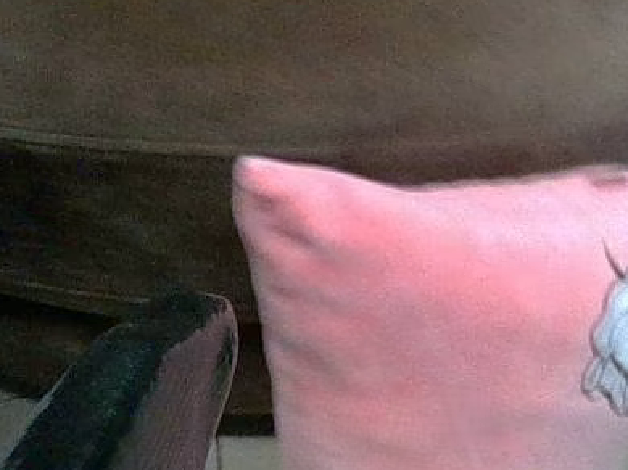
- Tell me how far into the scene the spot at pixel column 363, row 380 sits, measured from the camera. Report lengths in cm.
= 31.2
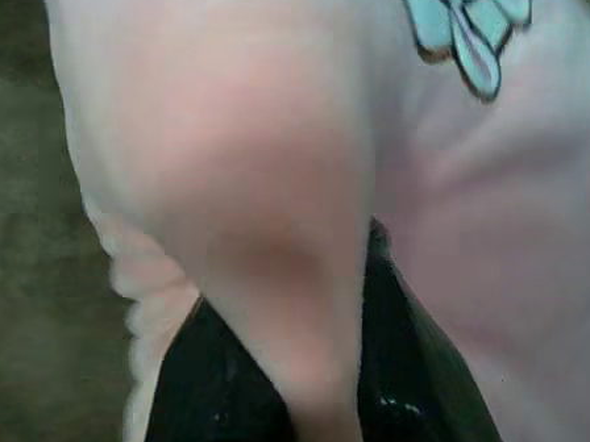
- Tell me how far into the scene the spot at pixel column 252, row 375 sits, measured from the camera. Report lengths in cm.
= 6.1
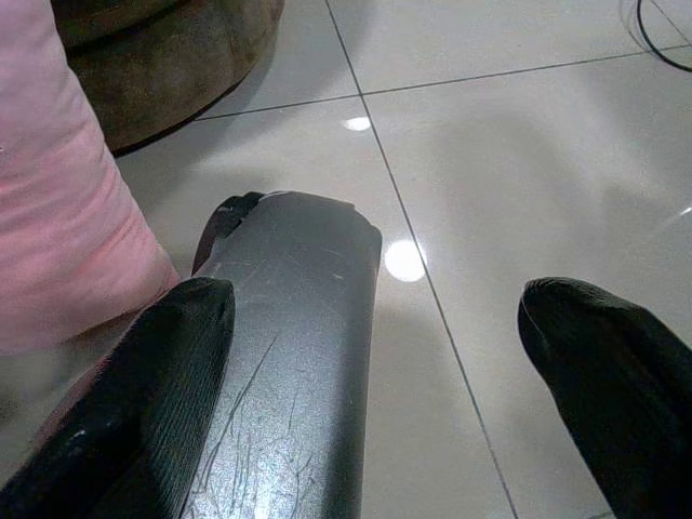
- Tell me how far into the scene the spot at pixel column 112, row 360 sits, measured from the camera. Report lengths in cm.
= 6.6
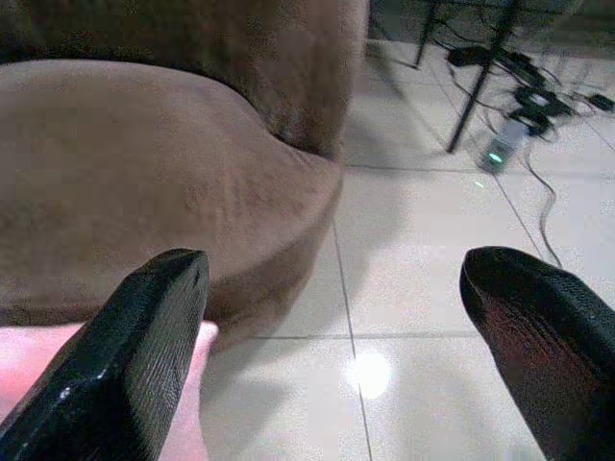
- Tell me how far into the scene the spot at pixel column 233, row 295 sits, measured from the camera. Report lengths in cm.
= 54.9
